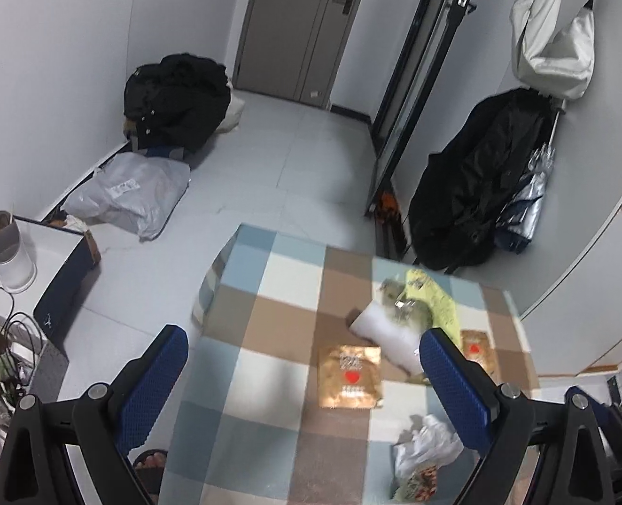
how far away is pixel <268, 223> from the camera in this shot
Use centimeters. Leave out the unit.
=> 103.3
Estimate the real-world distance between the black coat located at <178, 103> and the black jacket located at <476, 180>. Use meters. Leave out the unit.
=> 0.943
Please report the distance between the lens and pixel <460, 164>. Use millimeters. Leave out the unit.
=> 515
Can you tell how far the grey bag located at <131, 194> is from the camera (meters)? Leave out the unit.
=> 0.751
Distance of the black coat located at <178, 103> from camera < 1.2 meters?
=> Yes
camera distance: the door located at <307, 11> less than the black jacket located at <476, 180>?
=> No
